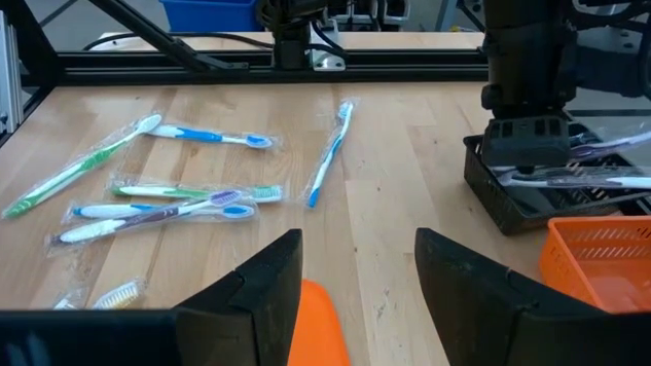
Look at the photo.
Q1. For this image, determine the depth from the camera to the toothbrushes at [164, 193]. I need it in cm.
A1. 35.3 centimeters

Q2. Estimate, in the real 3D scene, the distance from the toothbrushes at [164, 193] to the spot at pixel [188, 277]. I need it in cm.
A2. 10.4 centimeters

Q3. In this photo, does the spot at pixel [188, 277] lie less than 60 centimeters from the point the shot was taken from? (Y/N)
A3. Y

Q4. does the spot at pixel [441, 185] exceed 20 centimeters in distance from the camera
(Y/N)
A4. Y

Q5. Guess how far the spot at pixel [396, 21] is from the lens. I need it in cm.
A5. 203.5 centimeters

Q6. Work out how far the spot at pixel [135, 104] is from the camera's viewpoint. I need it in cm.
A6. 47.3 centimeters

